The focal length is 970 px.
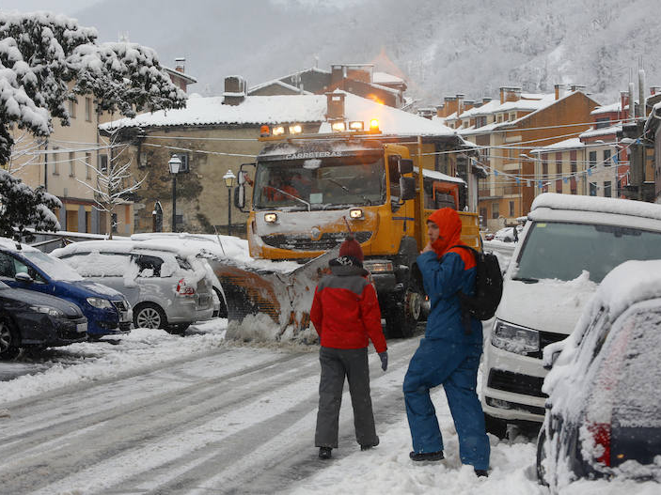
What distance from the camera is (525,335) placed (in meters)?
7.31

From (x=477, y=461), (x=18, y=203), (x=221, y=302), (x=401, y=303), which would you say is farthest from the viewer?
(x=221, y=302)

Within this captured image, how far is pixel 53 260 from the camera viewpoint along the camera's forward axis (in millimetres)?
16430

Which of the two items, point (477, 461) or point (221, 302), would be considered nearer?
point (477, 461)

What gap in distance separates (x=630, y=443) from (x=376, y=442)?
3.93 meters

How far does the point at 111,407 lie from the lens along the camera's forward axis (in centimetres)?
994

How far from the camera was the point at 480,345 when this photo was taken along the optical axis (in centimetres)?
671

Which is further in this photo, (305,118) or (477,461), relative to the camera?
(305,118)

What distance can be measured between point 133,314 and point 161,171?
3830cm

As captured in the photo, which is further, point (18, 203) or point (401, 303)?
point (401, 303)

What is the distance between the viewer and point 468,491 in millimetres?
6067

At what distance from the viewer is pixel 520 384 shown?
7.23 metres

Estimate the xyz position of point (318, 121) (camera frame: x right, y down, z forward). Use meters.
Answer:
(-0.63, -6.48, 49.88)

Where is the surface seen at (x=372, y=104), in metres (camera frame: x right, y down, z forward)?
(2.53, -8.57, 58.18)

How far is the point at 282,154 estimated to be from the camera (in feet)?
51.3

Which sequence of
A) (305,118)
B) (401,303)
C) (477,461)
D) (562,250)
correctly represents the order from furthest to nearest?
1. (305,118)
2. (401,303)
3. (562,250)
4. (477,461)

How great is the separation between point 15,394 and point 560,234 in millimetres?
6186

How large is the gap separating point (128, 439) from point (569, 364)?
187 inches

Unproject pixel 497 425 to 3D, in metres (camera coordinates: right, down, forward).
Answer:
(1.35, 1.44, 7.84)

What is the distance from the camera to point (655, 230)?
8.73 meters

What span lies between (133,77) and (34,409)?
4827 mm

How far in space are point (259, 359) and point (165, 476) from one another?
682 centimetres

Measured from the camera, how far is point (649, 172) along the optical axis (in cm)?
5640
